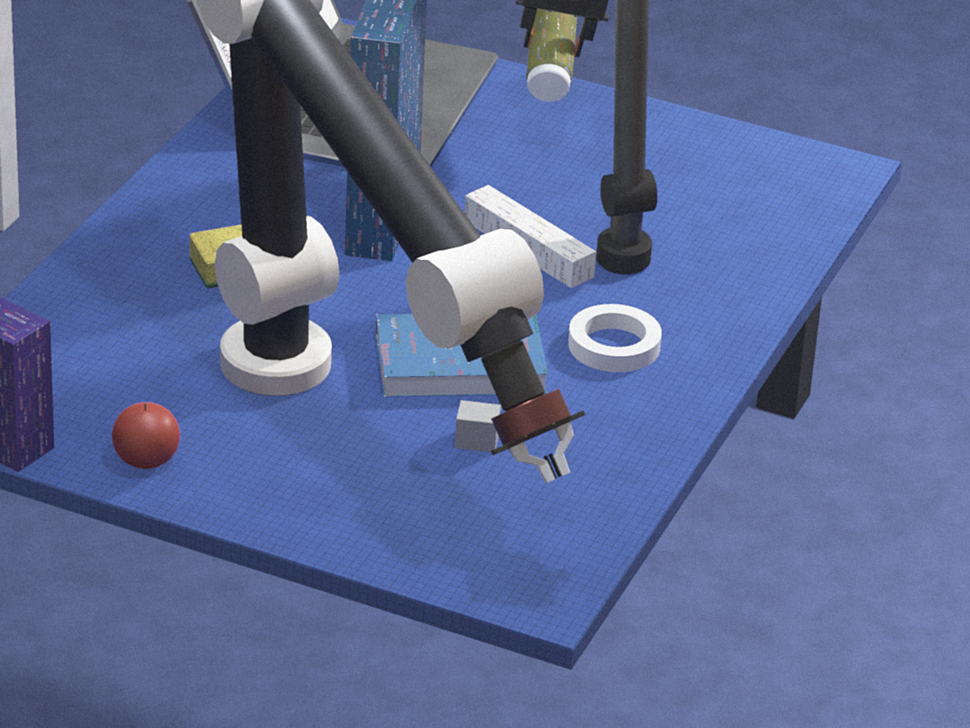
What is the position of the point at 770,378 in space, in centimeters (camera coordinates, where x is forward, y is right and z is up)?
(564.0, 47.4, -2.5)

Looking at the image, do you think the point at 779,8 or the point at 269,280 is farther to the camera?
the point at 779,8

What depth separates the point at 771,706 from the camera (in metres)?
5.056

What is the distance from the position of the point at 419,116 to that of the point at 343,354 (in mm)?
401

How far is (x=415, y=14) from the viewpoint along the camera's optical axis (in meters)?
4.238

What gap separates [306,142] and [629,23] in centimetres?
56.4

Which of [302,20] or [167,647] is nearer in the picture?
[302,20]

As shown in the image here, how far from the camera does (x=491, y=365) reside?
11.972 feet

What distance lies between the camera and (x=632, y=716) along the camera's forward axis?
5.024m

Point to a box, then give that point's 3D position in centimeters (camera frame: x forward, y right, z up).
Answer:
(537, 232), at (431.7, 6.6, 16.7)

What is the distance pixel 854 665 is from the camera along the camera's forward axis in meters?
5.144

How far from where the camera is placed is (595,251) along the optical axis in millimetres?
4287

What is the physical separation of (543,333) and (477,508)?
37.1 cm

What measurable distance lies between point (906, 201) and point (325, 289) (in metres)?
2.428

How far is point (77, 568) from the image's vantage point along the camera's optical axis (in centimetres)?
525.2

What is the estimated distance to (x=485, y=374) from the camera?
13.354 feet

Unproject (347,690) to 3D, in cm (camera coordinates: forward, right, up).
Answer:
(504.2, -20.3, -48.3)

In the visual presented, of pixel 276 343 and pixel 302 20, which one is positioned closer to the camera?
pixel 302 20
